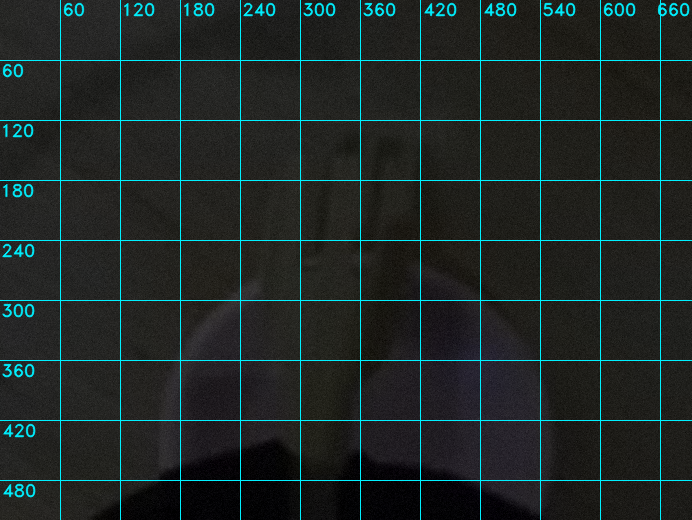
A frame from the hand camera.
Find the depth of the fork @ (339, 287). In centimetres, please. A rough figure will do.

20 centimetres

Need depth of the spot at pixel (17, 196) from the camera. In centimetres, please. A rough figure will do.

24 centimetres

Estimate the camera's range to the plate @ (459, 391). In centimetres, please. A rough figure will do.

24 centimetres

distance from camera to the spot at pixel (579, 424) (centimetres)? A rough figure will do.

25 centimetres

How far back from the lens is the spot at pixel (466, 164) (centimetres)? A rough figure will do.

24 centimetres

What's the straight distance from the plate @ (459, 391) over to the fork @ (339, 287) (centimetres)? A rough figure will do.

5 centimetres

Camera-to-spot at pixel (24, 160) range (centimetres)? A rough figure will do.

24 centimetres

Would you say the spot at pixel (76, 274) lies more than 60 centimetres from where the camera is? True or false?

False

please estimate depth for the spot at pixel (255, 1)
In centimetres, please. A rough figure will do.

24 centimetres

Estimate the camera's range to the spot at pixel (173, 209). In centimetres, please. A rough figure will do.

24 centimetres

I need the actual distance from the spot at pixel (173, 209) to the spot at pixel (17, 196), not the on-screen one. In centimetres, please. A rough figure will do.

3 centimetres

